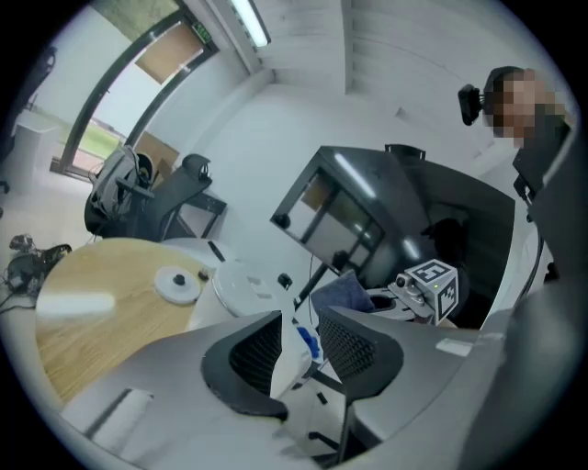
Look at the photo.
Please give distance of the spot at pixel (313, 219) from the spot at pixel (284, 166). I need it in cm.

~77.7 cm

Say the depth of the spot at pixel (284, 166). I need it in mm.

~1245 mm

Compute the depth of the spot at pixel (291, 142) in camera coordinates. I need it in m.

~1.258 m

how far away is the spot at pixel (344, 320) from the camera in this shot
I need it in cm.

~7.4 cm

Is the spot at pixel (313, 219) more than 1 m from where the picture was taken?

No

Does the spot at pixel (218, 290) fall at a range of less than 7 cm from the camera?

No

